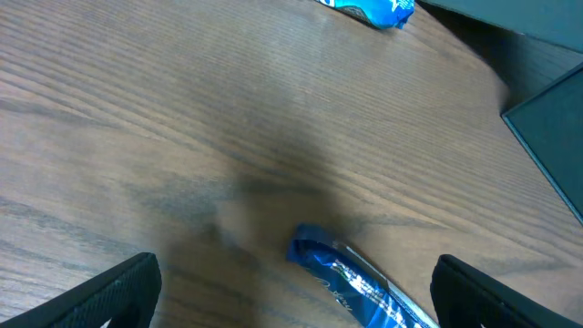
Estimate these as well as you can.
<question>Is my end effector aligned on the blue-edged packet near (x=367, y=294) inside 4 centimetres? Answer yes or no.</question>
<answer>no</answer>
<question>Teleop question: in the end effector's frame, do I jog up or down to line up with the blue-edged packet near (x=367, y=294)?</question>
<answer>down</answer>
